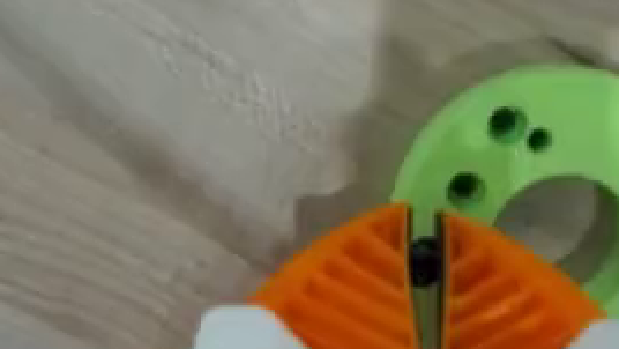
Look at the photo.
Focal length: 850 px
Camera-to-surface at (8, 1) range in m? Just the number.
0.240
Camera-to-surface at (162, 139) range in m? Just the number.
0.243
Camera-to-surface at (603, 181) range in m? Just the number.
0.218
